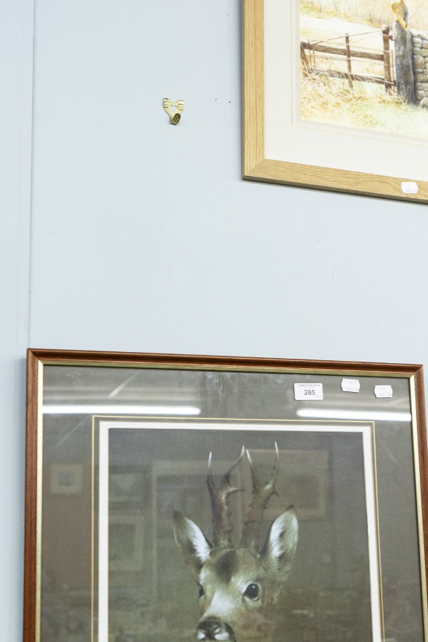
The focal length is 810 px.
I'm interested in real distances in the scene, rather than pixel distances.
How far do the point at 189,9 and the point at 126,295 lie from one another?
1.53ft

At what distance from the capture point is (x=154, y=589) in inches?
41.7

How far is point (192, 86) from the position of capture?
126 centimetres

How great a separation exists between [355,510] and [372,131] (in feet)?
2.00

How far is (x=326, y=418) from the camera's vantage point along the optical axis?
1.19m

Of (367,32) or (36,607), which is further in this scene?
(367,32)

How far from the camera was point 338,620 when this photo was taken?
113cm

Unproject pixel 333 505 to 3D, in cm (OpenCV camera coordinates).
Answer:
(17, 27, 116)

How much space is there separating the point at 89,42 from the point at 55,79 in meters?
0.08

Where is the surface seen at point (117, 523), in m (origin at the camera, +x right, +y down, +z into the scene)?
(-0.13, 0.27, 1.06)

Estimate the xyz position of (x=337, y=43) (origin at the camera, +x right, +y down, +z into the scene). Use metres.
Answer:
(0.20, -0.45, 1.35)

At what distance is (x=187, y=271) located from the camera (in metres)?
1.20

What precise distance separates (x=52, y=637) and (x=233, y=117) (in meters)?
0.79

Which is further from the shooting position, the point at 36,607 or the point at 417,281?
the point at 417,281

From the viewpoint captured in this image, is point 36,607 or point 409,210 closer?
point 36,607

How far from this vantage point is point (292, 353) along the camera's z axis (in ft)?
4.00

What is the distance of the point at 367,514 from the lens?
1179 millimetres

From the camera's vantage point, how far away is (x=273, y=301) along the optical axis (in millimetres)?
1231

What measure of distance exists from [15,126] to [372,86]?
1.90 feet

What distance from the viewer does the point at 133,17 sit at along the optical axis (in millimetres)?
1257

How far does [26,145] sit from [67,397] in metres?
0.36
